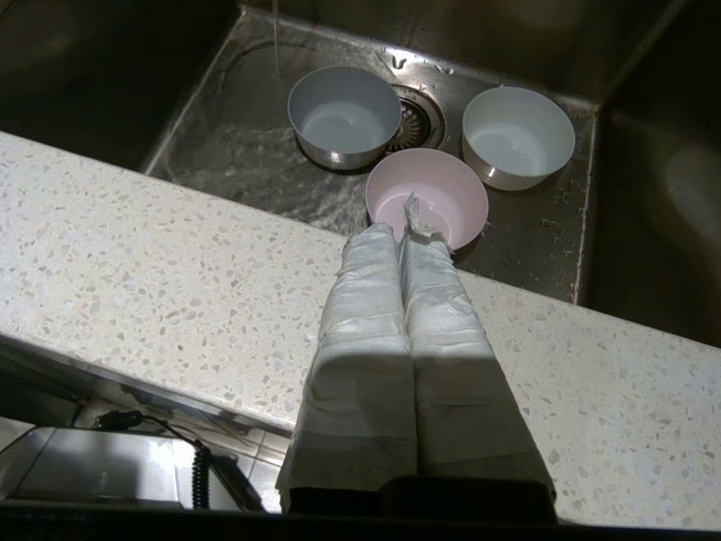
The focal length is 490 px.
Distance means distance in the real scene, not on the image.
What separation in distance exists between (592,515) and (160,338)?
19.2 centimetres

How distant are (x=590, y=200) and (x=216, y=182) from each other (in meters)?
0.42

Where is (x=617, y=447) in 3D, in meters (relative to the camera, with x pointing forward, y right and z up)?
(0.206, 0.108, -0.075)

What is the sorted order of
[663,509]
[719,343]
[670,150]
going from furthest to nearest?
[670,150], [719,343], [663,509]

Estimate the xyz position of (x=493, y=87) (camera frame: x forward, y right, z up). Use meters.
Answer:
(0.619, 0.168, 0.232)

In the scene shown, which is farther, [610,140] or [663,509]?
[610,140]

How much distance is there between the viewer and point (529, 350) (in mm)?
222

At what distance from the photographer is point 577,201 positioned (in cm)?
55.2

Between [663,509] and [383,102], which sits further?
[383,102]

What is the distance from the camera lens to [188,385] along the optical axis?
0.20 metres

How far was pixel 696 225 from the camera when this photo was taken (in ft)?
1.16

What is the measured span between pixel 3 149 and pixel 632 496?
0.33 m

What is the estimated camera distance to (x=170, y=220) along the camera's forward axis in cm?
23.1

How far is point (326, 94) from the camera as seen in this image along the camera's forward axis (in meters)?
0.56

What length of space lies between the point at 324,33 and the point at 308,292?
1.697 feet

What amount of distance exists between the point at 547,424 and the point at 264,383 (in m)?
0.12

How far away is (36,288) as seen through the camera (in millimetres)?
212

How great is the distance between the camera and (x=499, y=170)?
514mm

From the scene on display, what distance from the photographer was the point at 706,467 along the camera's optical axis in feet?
0.67

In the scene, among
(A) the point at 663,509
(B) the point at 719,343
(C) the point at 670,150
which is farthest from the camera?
(C) the point at 670,150

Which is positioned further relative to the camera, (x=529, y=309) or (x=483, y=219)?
(x=483, y=219)

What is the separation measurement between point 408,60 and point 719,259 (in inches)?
17.30

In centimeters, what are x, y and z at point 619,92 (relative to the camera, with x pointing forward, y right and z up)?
(56.6, 29.9, 20.6)
